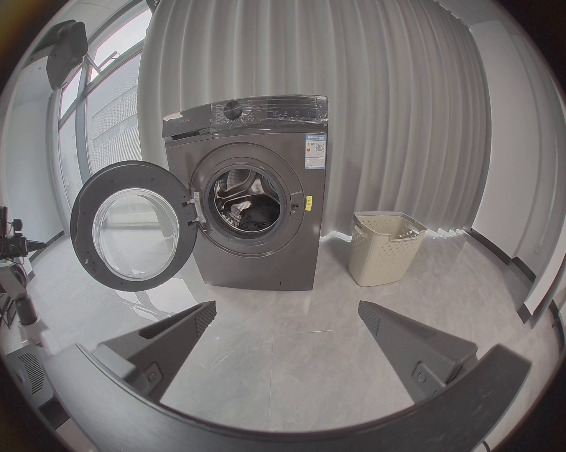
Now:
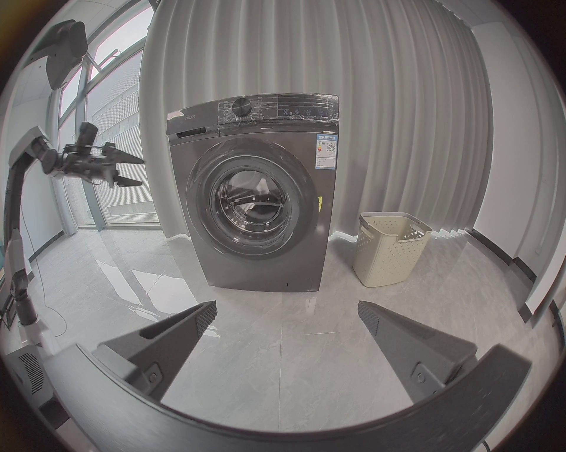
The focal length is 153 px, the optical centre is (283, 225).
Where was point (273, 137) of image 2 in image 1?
[263, 138]
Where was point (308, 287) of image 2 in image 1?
[302, 285]
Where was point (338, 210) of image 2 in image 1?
[334, 210]
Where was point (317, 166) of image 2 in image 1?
[307, 166]
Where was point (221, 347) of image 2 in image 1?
[214, 343]
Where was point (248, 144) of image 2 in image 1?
[239, 145]
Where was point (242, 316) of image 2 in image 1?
[236, 314]
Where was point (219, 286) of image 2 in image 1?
[214, 285]
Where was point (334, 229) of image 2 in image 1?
[330, 229]
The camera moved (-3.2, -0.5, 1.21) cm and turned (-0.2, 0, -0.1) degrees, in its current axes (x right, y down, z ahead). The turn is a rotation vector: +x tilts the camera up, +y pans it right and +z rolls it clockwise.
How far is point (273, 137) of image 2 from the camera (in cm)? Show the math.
In image 1: (263, 138)
Lens distortion: too large to triangulate
Depth: about 42.4 cm
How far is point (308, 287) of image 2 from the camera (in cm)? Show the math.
In image 1: (302, 285)
Lens distortion: small
Corrected for the turn = (302, 285) rotated by (0.2, 0, 0.1) degrees = (302, 284)
Parallax in x = 302 - 308 = -6 px, too small to triangulate
Depth: about 71.2 cm
